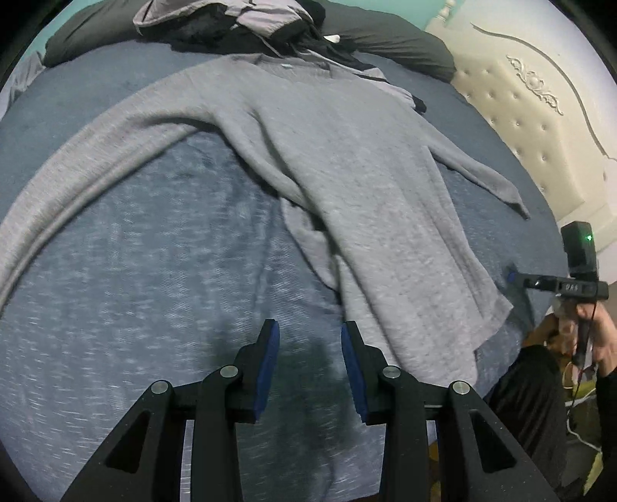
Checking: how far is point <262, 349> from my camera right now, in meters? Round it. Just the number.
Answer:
0.09
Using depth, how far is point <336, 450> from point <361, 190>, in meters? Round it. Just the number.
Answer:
0.23
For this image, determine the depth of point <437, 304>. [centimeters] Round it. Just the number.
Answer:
19
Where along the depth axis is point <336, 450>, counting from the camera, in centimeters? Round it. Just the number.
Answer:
14
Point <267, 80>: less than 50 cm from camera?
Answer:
Yes.
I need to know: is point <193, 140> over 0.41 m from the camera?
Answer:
No.
